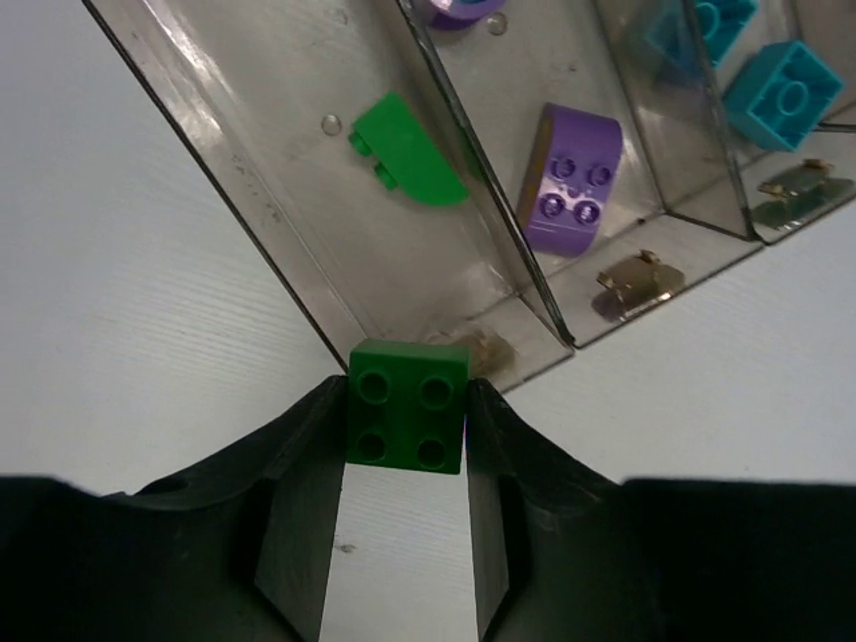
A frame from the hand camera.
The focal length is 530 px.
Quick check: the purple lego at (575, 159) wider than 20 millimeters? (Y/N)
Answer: Y
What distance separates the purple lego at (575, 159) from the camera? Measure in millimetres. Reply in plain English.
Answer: That's 209 millimeters.
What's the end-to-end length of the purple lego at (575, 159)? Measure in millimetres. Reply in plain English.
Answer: 58 millimeters.
